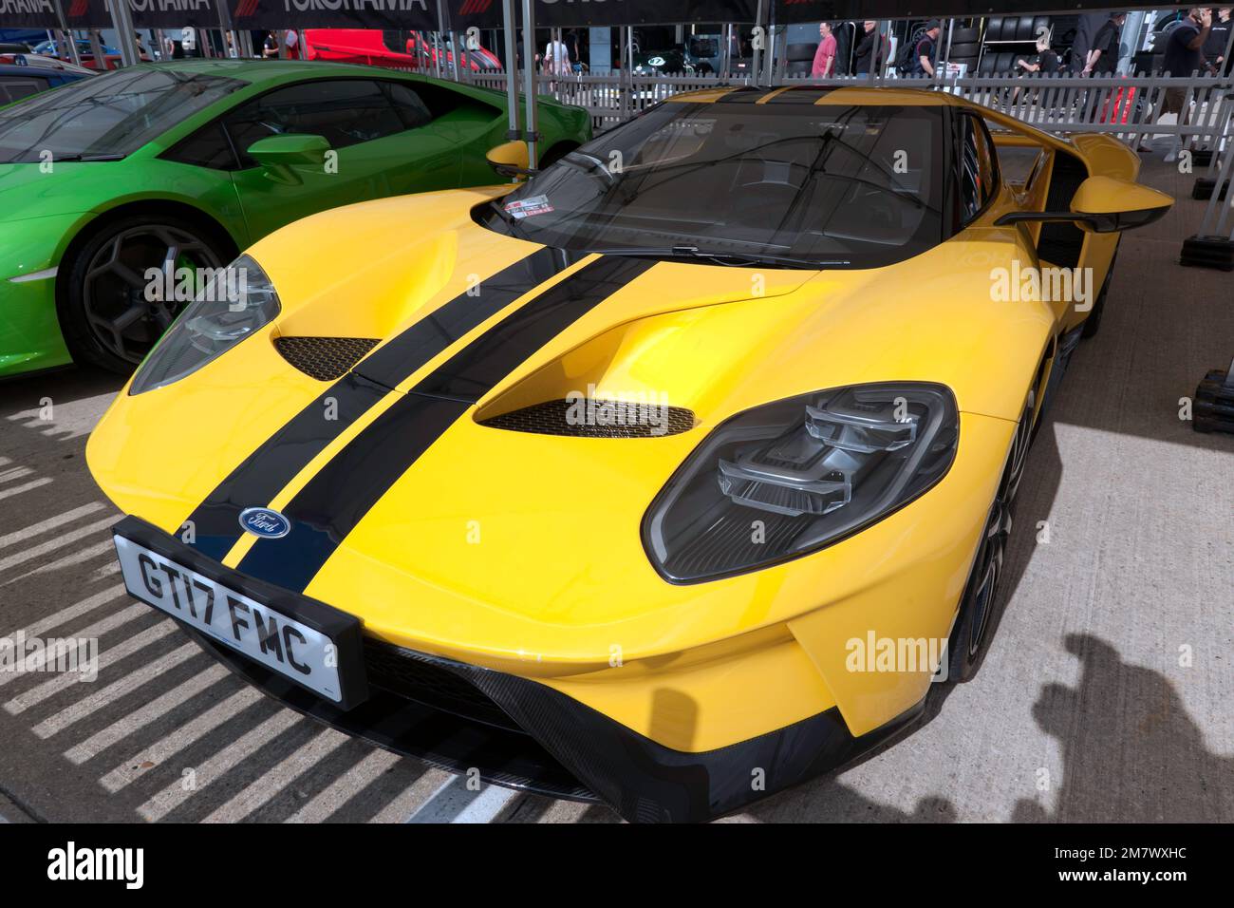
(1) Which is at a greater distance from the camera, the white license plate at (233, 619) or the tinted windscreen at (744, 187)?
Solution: The tinted windscreen.
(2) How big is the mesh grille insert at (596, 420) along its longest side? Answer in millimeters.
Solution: Around 400 mm.
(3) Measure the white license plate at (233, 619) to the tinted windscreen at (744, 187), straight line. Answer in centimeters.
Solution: Around 169.2 cm.
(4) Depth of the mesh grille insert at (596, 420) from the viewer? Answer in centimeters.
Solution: Around 202.8 cm.
